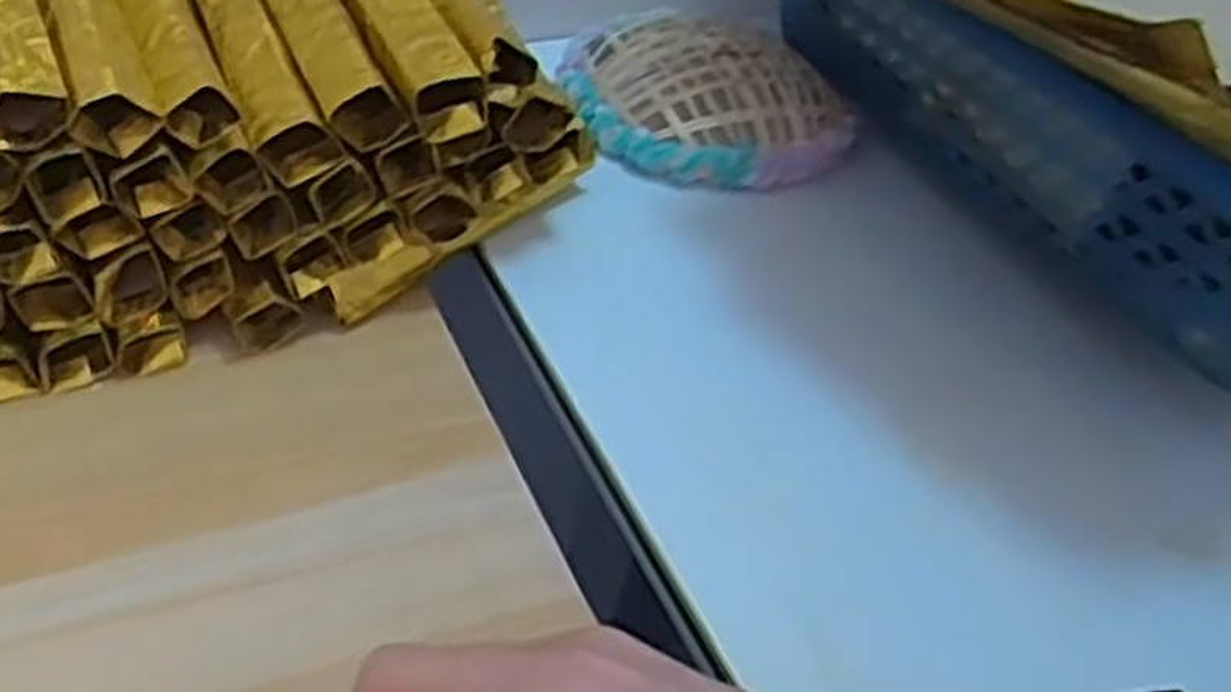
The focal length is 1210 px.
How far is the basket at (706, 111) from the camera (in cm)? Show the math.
Edge pixels: (555, 74), (856, 134)
Real size: about 13.0 cm
Size in the image = sqrt((856 - 555)^2 + (134 - 74)^2) = 307 px
Distance = focal length * real size / size in the image = 1210 * 13.0 / 307 = 51.2 cm
